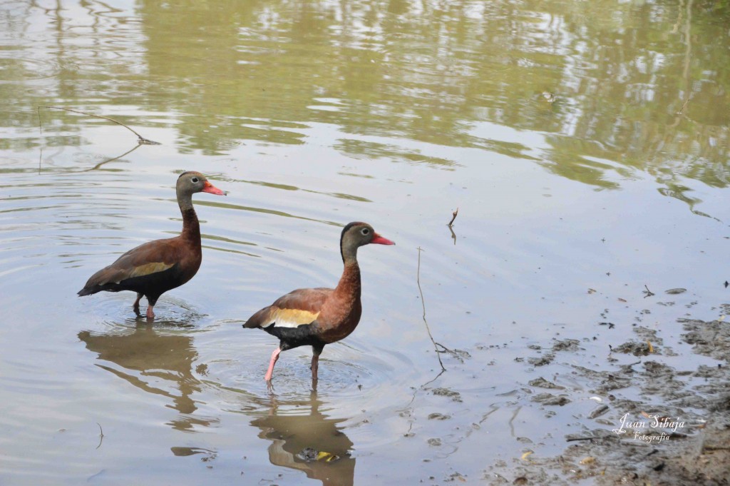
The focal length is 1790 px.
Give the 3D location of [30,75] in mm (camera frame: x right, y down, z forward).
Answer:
(-5694, -2850, 30437)

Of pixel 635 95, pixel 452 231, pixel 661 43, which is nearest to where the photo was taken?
pixel 452 231

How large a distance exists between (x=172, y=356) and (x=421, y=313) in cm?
267

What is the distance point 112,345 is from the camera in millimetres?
16109

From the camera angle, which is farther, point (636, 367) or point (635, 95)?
point (635, 95)

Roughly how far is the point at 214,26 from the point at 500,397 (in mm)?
24853

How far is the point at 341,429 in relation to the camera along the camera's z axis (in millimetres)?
13203

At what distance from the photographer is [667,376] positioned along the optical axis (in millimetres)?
14594

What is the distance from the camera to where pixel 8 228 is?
20156 millimetres

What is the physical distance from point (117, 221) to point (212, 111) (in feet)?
24.8

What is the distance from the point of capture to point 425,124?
28.6 metres

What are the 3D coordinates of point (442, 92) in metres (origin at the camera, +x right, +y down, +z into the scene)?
(1.37, -2.67, 31.77)

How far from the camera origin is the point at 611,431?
42.4 feet

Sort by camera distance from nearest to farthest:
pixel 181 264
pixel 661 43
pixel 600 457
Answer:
pixel 600 457 < pixel 181 264 < pixel 661 43

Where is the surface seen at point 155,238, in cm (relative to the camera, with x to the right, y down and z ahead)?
(-237, -5, 2025)

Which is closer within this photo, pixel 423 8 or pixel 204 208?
pixel 204 208

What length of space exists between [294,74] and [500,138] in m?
6.11

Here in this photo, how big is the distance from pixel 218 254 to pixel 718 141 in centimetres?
1132

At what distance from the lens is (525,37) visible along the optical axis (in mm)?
39156

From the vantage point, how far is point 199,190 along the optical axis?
17.9 m

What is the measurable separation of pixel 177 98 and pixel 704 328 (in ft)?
48.4

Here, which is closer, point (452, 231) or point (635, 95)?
point (452, 231)

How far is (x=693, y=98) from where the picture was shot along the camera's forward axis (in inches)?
1276
